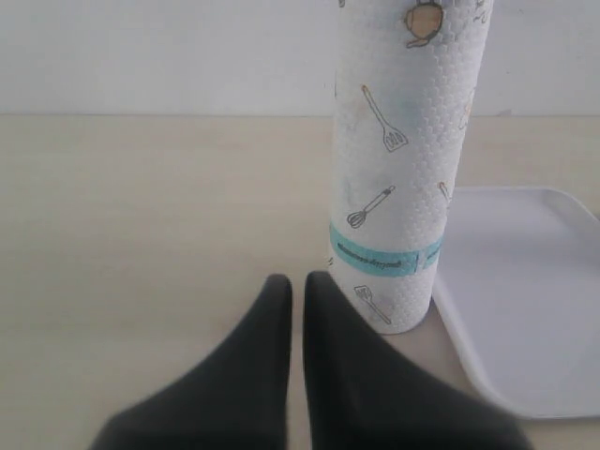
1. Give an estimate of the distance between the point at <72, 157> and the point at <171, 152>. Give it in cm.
11.4
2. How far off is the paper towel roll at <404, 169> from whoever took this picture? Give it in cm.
26.2
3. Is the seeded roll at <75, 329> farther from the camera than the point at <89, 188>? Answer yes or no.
Can't see any seeded roll.
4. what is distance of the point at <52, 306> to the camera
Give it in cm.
35.8
